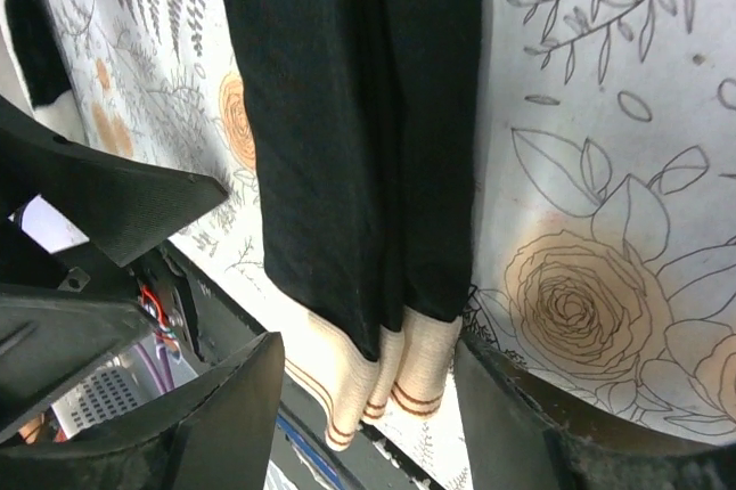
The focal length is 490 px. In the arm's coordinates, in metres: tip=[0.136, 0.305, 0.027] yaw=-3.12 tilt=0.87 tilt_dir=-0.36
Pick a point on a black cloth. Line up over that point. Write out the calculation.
Black cloth: at (357, 67)
Where the gripper would land: (367, 339)
Gap right in the image ≈ -0.007 m
Gap up in the image ≈ 0.075 m
Image right, in the arm's axes = (cos(yaw), sin(yaw)) = (cos(-3.12), sin(-3.12)) = (-1.000, -0.022)
Image up, in the arm's axes = (-sin(yaw), cos(yaw)) = (0.022, -1.000)
Move = gap right × image right + gap up × image up = -0.007 × (-1.000, -0.022) + 0.075 × (0.022, -1.000) = (0.009, -0.075) m
Goal = tip + move = (0.136, 0.305) + (0.009, -0.075) = (0.145, 0.230) m
Length of the move = √(0.009² + (-0.075)²) = 0.076 m
Lined up to begin with (within 0.02 m)? 0.076 ≥ 0.02, so no
